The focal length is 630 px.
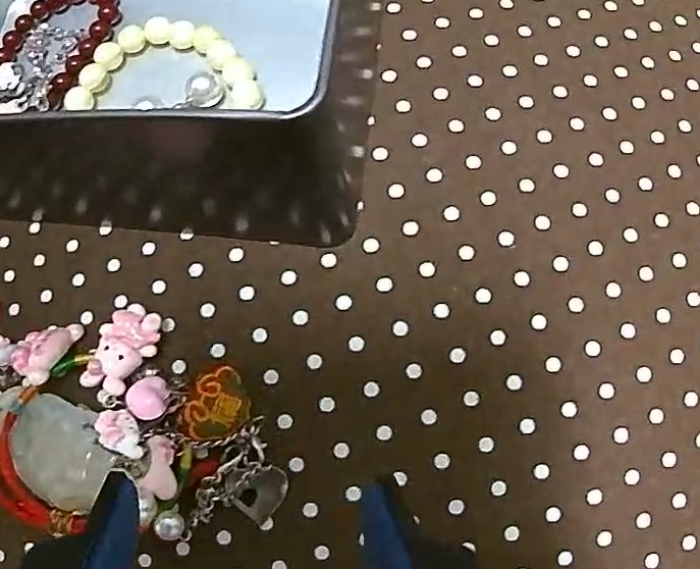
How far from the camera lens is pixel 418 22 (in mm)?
180

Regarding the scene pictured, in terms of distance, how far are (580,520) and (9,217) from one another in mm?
183

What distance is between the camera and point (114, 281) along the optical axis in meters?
0.17

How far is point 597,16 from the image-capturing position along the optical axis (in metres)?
0.18

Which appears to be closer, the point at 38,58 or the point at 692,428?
the point at 692,428

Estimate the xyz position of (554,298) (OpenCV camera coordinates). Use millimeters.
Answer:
(53, 3, 156)

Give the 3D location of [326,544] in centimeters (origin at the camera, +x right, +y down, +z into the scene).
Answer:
(-0.4, 6.3, 14.4)

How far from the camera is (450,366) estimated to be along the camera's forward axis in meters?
0.15

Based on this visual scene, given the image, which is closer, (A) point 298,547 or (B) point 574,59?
(A) point 298,547

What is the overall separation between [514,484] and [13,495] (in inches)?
5.28

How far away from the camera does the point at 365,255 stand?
0.16 meters

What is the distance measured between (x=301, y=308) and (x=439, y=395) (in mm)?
41

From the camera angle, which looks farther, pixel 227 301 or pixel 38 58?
pixel 38 58

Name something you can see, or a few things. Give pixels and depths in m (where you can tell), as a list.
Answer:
- grey box (97,179): 0.136 m
- red bracelet (56,19)
- counter (554,179): 0.164 m
- cream bracelet (189,57)

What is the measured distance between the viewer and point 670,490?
0.14 meters

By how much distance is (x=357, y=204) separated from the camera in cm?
16.1

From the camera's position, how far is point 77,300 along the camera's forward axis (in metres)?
0.17

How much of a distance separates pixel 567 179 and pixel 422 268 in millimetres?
48
